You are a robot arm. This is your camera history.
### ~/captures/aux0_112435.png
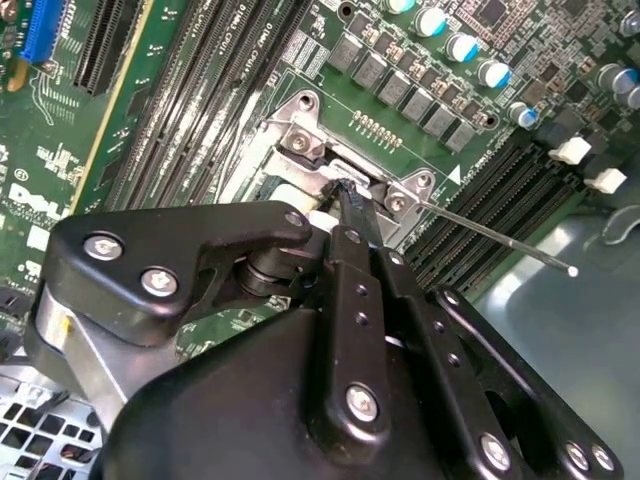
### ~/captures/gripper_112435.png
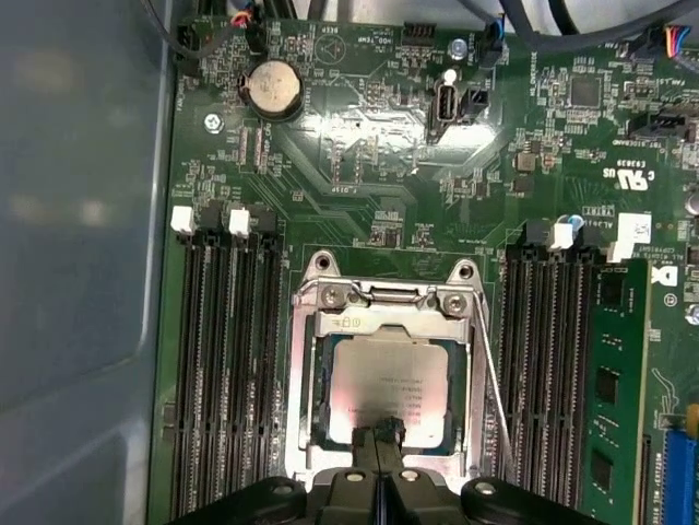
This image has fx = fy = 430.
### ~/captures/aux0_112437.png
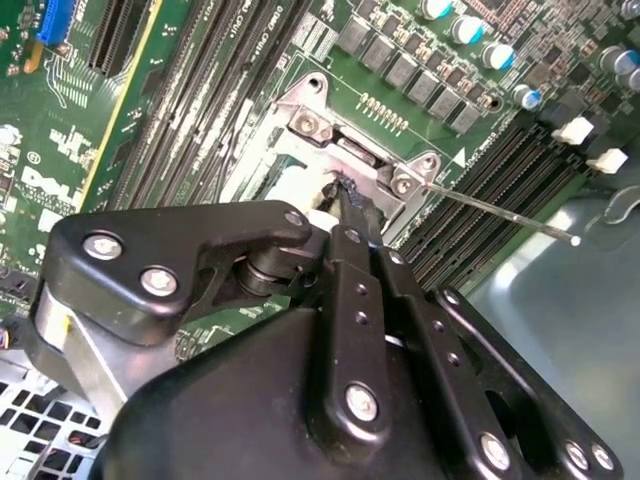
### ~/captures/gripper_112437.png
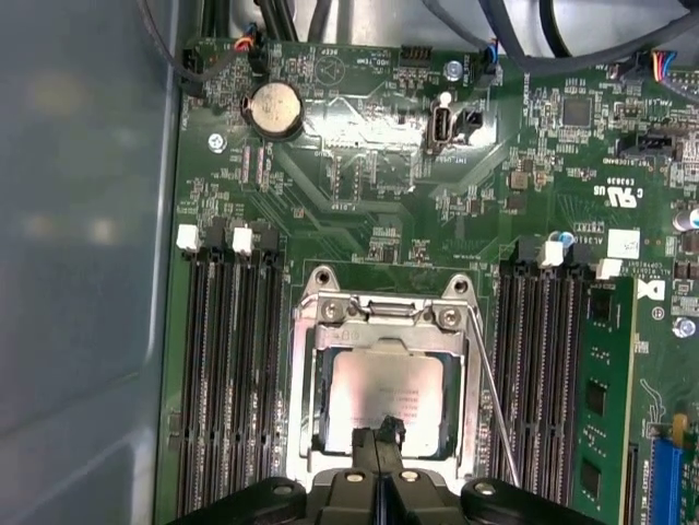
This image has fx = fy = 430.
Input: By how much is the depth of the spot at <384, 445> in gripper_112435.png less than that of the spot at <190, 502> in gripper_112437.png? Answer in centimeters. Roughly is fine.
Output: 4
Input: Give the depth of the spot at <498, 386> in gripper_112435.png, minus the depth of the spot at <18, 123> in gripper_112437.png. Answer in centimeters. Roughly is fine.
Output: 7
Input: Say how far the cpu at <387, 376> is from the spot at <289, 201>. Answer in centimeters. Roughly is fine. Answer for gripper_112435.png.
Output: 8
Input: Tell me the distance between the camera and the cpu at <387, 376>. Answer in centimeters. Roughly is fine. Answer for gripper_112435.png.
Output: 16
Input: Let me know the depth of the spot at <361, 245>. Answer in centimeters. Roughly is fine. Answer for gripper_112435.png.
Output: 17
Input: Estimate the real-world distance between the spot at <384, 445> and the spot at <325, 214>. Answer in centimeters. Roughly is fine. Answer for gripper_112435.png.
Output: 9
